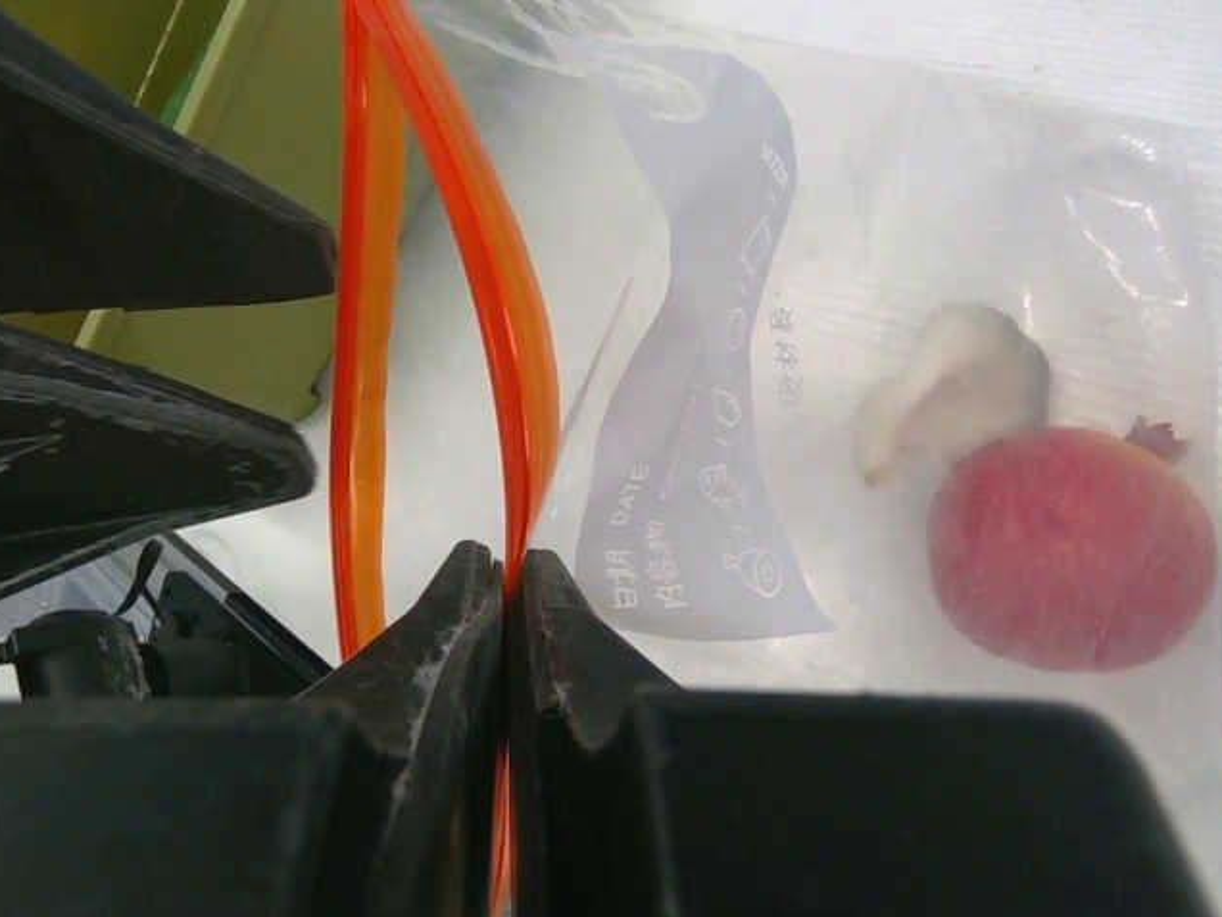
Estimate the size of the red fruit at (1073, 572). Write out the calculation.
Real span ~ 8.3 cm
Edges: (1061, 427), (1082, 670)
Span in pixels = sqrt((1082 - 1061)**2 + (670 - 427)**2) = 244 px
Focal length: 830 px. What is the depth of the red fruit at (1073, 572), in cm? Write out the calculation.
Depth = focal length * real span / span in pixels = 830 * 8.3 / 244 = 28.2 cm
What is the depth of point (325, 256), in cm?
16.4
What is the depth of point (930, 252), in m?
0.315
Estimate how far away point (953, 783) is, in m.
0.032
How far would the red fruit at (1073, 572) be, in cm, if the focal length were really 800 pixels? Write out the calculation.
Depth = focal length * real span / span in pixels = 800 * 8.3 / 244 = 27.2 cm
